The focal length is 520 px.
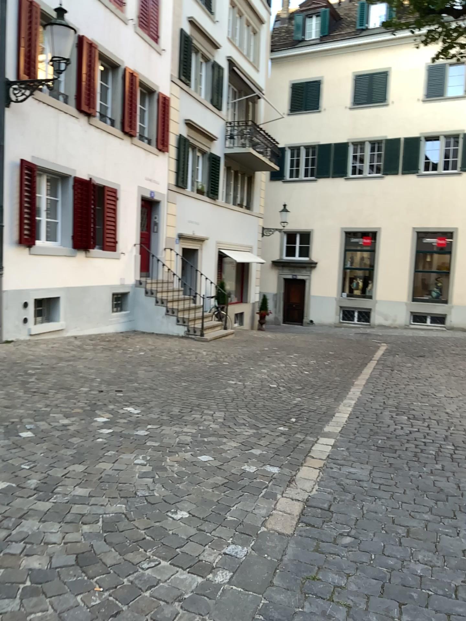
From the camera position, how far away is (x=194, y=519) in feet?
8.57

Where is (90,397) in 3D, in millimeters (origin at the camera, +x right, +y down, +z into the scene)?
(-1327, 879, 4848)

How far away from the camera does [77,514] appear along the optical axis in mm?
2566

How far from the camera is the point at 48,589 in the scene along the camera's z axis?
1.99 metres

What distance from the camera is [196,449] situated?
3662 millimetres

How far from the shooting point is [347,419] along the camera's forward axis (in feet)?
15.3

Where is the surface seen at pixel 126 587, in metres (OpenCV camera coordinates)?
(-0.42, 1.12, 2.05)

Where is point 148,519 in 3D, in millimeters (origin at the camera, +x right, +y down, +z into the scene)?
(-414, 1064, 2564)

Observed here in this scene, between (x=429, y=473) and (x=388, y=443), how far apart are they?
59 cm

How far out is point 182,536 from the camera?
8.00 ft

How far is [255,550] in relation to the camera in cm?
238

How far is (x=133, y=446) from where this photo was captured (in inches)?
142

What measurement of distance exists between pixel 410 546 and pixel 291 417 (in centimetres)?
221

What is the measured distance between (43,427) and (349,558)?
2470mm

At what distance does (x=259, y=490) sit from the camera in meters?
3.03
